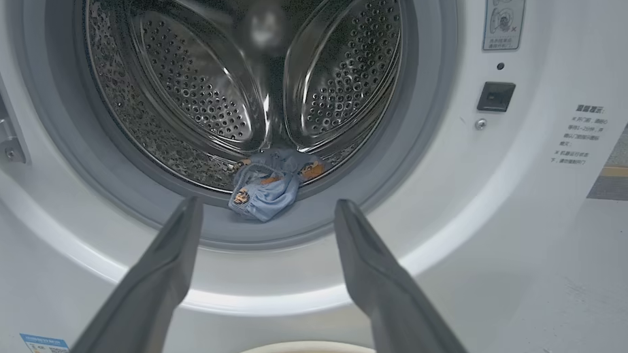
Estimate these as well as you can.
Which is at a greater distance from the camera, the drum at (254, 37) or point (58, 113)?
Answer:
the drum at (254, 37)
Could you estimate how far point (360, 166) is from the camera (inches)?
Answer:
12.5 inches
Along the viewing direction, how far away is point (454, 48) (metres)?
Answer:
0.239 metres
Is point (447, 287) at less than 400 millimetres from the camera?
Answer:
yep
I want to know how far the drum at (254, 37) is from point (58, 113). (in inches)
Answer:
14.6 inches
